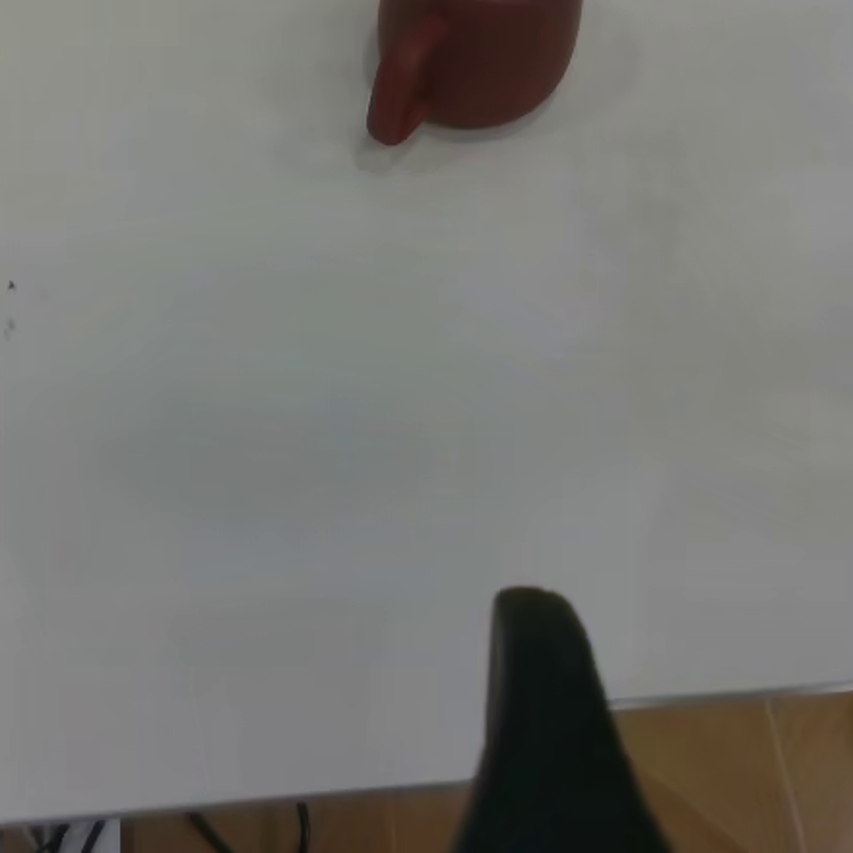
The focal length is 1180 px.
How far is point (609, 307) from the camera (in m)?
0.543
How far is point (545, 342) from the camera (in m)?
0.535
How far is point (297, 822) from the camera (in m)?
1.305
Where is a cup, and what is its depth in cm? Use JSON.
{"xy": [477, 49], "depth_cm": 52.2}
